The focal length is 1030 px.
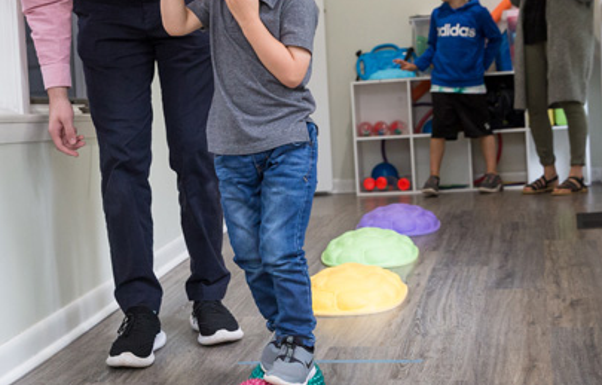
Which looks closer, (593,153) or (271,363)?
(271,363)

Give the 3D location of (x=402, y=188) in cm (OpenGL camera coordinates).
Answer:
(56, 3, -575)

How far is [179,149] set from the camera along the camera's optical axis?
2391 mm

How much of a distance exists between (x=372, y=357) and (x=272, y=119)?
61 cm

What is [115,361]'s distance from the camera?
2.19 metres

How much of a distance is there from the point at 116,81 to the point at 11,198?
0.35 m

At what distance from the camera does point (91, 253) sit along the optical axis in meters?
2.69

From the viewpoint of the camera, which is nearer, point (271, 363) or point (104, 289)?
point (271, 363)

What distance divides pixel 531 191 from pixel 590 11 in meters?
0.95

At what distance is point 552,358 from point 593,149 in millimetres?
3652

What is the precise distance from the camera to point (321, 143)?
5.87 meters

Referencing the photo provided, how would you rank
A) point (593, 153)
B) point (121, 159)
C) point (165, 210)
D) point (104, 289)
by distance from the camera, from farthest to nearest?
point (593, 153), point (165, 210), point (104, 289), point (121, 159)

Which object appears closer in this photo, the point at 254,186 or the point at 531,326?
the point at 254,186

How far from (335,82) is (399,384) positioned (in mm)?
4168

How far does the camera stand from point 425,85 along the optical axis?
18.9 ft

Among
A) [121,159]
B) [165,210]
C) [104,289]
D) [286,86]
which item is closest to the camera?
[286,86]

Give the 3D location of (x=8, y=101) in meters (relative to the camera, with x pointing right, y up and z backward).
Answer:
(-0.68, 0.21, -2.38)

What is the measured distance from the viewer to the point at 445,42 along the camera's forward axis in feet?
17.5

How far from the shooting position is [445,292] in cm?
283

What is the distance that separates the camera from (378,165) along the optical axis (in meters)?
5.84

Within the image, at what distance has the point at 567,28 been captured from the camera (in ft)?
15.0

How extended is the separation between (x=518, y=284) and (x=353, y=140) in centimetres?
321

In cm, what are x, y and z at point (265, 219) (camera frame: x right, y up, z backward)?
(-7, -5, -191)
